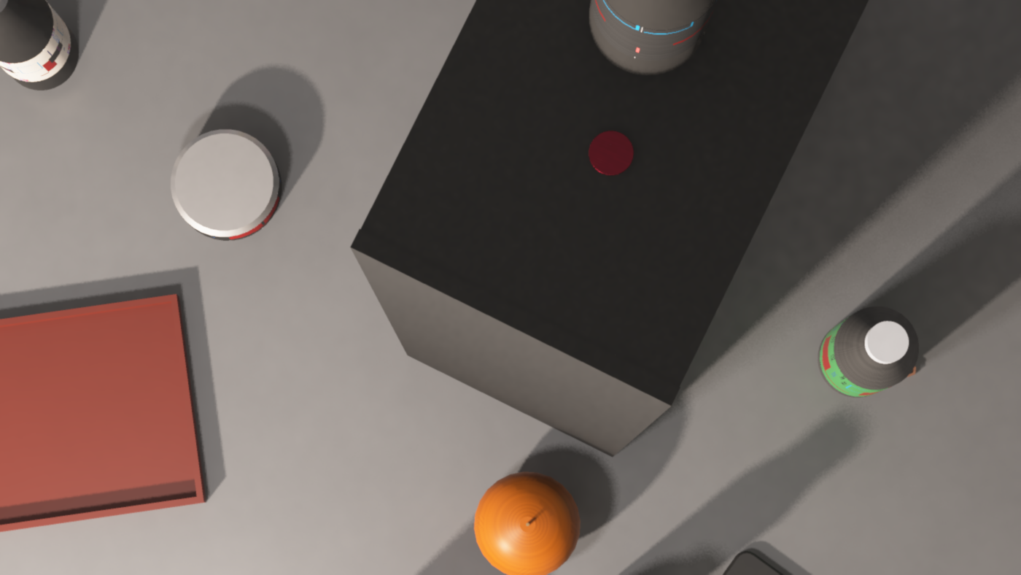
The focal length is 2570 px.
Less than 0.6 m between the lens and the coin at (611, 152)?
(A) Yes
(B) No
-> B
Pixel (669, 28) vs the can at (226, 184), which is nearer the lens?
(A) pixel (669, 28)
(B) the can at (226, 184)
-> A
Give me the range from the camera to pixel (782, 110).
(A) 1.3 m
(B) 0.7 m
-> A
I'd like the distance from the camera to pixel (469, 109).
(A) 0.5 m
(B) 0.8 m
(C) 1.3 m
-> C
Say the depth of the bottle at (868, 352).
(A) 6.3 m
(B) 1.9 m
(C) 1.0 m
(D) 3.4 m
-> B
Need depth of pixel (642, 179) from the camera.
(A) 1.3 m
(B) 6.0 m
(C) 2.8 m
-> A
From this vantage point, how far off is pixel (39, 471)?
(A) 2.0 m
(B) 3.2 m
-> A
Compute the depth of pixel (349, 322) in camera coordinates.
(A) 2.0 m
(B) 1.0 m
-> A
